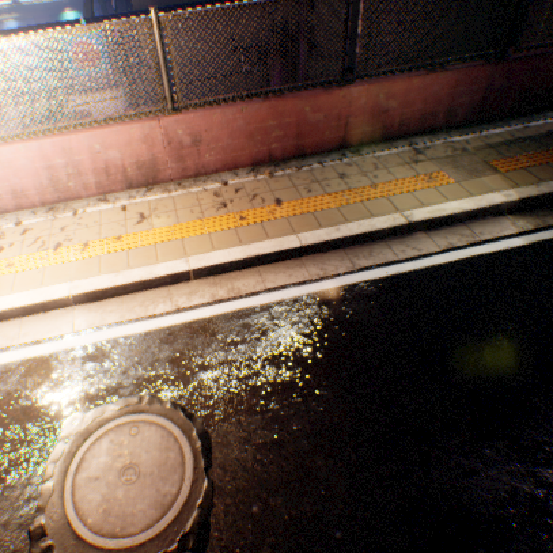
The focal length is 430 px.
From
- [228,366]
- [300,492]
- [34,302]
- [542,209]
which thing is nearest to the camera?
[300,492]

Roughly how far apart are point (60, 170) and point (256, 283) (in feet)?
10.5

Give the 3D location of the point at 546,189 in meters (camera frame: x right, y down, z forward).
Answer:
(3.47, -1.15, 5.99)

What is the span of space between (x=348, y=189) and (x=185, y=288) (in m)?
2.69

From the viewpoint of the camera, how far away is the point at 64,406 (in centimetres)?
397

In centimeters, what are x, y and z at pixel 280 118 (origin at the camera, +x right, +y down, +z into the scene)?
(4, -229, 619)

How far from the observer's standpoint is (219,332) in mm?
4597

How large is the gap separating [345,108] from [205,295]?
356 cm

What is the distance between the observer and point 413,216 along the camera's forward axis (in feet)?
18.5

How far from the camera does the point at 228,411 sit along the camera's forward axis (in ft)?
13.0

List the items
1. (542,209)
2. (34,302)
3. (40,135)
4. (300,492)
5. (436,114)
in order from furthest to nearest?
(436,114) > (542,209) > (40,135) > (34,302) > (300,492)

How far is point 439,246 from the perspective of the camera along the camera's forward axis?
217 inches

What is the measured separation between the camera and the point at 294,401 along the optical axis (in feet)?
13.2

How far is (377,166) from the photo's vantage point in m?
6.55

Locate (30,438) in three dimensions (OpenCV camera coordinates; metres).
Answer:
(-2.20, 1.43, 3.75)

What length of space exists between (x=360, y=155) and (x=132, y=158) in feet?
11.3

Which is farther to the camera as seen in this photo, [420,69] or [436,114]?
[436,114]

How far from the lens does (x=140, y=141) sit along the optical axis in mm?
5763

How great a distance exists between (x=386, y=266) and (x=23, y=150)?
4.86m

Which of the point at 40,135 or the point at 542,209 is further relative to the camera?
the point at 542,209

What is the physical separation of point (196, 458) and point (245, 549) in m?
0.76

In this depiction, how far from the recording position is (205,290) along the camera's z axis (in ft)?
16.5

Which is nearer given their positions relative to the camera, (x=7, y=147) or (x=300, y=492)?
(x=300, y=492)
